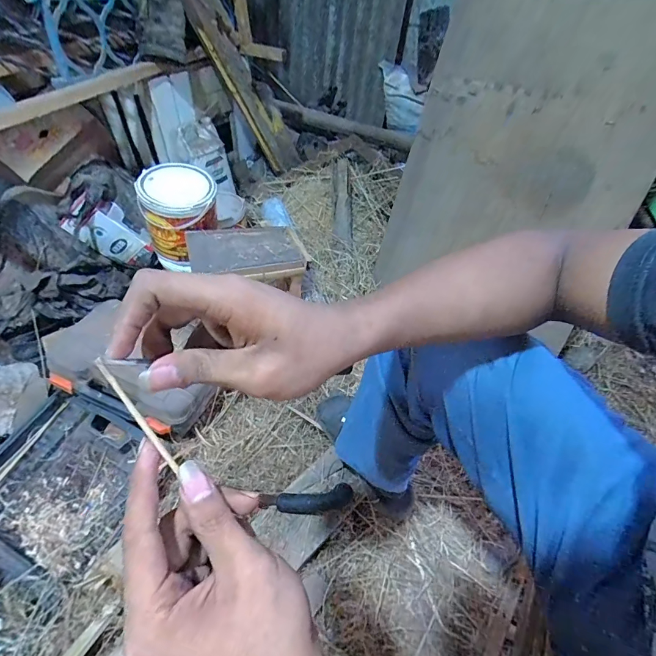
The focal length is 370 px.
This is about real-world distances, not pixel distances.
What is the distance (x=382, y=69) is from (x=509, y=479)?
1648 mm

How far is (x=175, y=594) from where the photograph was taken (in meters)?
0.184

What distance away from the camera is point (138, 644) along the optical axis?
0.168 meters

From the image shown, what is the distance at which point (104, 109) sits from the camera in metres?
1.225

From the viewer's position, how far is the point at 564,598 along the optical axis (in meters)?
0.412

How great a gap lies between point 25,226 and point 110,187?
251mm

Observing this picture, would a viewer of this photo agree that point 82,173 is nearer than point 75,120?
Yes

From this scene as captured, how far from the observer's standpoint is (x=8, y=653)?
57.0 centimetres

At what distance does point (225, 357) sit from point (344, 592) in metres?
0.662

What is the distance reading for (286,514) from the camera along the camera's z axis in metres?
0.712

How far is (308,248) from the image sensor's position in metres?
1.123

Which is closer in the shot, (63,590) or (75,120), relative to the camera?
(63,590)

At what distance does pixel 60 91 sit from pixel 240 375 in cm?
111.9

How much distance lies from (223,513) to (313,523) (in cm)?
57.7

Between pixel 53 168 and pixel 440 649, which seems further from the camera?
pixel 53 168

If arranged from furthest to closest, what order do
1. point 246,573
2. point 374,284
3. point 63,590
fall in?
point 374,284
point 63,590
point 246,573

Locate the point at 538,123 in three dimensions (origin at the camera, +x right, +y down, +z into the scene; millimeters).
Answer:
(475, -461, 844)

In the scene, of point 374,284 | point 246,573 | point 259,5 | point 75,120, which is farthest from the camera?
point 259,5

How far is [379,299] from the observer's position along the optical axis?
276 mm

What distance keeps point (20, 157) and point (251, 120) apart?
0.729 m

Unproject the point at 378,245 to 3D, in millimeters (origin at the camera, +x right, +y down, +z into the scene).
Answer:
(153, -250, 1137)

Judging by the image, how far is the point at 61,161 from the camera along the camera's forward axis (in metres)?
1.202

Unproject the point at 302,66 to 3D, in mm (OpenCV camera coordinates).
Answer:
(-116, -1165, 1663)
